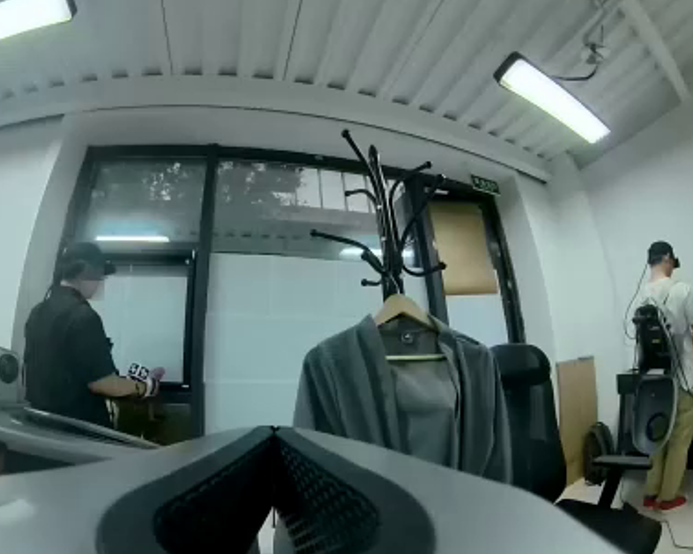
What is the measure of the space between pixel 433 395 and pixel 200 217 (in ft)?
5.354

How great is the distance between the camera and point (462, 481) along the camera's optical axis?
0.069 metres

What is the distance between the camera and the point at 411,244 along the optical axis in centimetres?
218.4

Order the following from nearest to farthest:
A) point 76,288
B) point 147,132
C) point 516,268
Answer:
1. point 76,288
2. point 147,132
3. point 516,268

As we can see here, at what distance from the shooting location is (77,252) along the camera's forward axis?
33.45 inches

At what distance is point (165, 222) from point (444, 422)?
5.873 ft

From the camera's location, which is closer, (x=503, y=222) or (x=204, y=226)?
(x=204, y=226)

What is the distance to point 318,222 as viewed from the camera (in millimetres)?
1927

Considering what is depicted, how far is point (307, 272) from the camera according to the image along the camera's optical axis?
1.787 metres

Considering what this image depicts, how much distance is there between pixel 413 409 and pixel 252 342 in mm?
1238

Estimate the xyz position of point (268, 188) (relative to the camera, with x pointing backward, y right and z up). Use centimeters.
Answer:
(-186.7, -53.1, 64.0)

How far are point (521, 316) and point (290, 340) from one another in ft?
6.559

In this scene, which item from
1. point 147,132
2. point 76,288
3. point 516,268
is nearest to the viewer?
point 76,288

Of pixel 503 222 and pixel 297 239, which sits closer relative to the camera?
pixel 297 239

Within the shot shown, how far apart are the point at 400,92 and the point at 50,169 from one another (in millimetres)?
2354

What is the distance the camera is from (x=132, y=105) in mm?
1247

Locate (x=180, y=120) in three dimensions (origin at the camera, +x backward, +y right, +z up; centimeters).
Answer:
(-147.3, -102.2, 106.1)

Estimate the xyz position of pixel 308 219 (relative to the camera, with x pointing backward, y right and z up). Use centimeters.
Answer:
(-191.0, -25.4, 40.6)

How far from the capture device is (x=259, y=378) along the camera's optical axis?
1.478m

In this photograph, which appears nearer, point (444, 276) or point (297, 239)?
point (297, 239)

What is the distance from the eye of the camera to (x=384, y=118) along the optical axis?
6.190ft

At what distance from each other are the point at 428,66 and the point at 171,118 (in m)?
1.720

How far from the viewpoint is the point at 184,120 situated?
1.480 m
